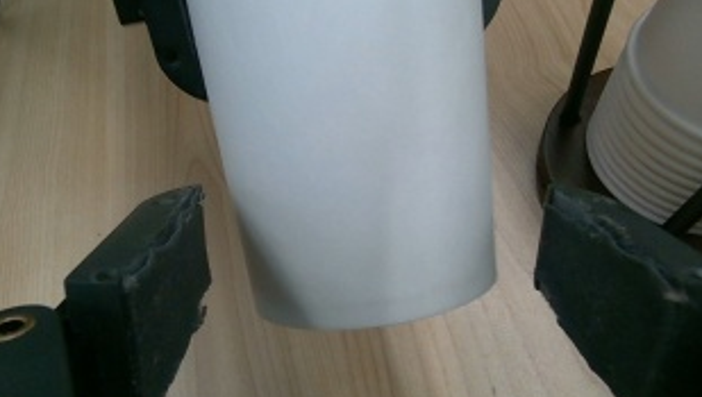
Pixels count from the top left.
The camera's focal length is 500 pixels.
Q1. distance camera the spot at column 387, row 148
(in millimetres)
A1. 91

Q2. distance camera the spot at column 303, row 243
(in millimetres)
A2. 99

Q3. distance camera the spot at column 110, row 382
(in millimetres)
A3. 67

